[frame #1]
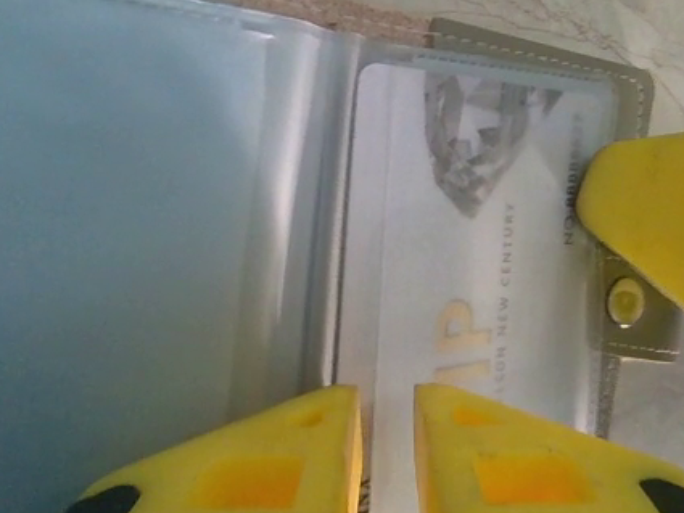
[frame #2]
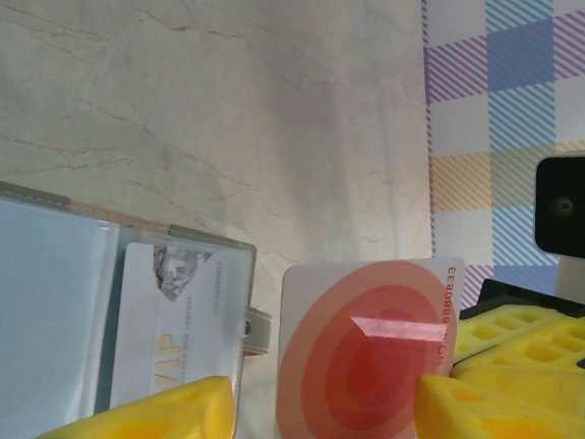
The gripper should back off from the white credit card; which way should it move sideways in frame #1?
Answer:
left
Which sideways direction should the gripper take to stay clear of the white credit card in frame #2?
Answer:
right
